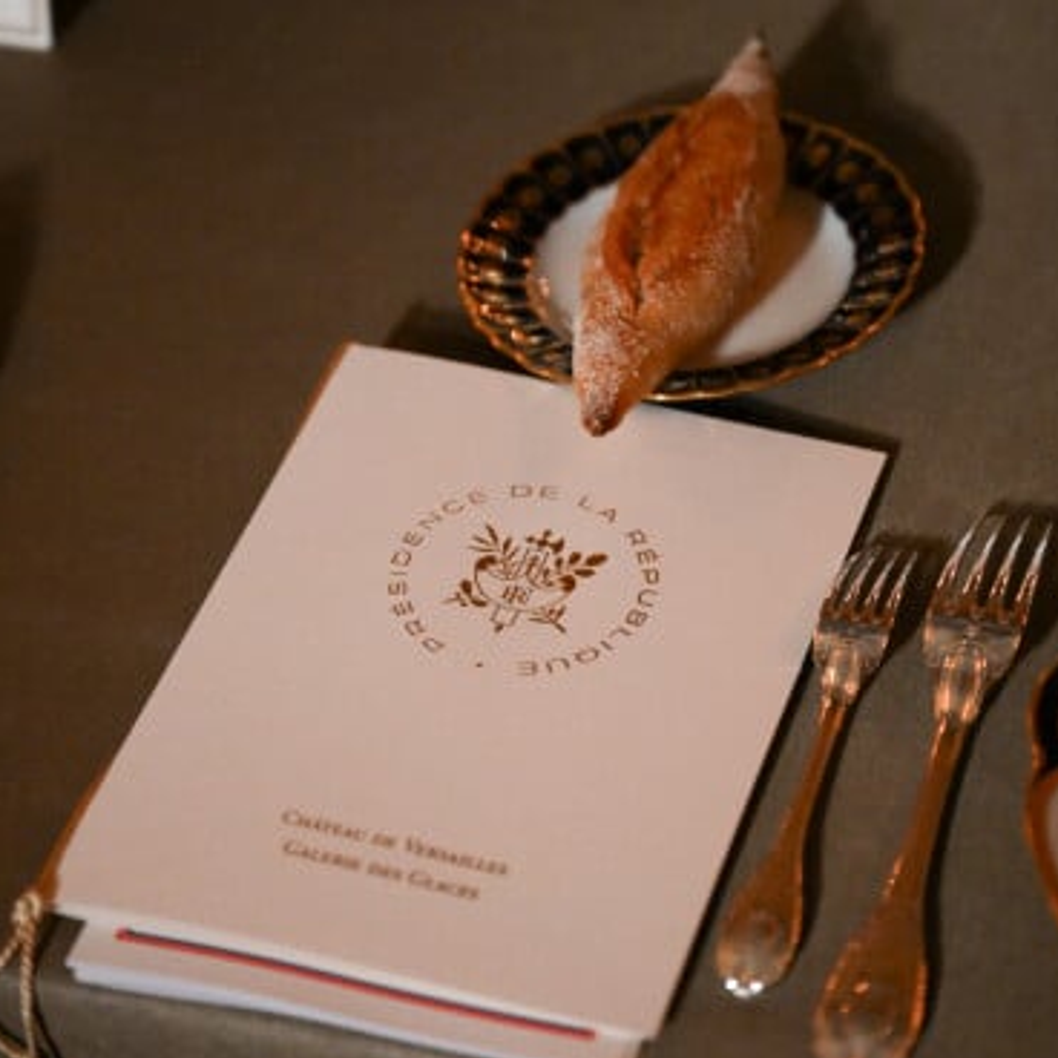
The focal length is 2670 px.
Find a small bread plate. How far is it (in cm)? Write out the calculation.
Pixel: (797, 271)
Edges: (458, 260), (924, 254)
Apparent span = sqrt((924 - 458)**2 + (260 - 254)**2) = 466 px
Real span ~ 15.2 cm
Distance from the camera = focal length * real span / apparent span = 2670 * 15.2 / 466 = 87.1 cm
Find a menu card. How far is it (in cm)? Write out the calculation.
Pixel: (467, 720)
Edges: (139, 990), (777, 432)
Apparent span = sqrt((777 - 139)**2 + (990 - 432)**2) = 848 px
Real span ~ 23.6 cm
Distance from the camera = focal length * real span / apparent span = 2670 * 23.6 / 848 = 74.3 cm
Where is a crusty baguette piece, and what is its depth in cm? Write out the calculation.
Pixel: (679, 242)
Edges: (587, 429), (766, 47)
Apparent span = sqrt((766 - 587)**2 + (429 - 47)**2) = 422 px
Real span ~ 13.2 cm
Distance from the camera = focal length * real span / apparent span = 2670 * 13.2 / 422 = 83.5 cm
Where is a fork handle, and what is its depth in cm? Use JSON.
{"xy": [889, 947], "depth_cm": 69.3}
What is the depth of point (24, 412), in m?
0.853
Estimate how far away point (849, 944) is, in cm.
69.7
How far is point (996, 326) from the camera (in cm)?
86.3
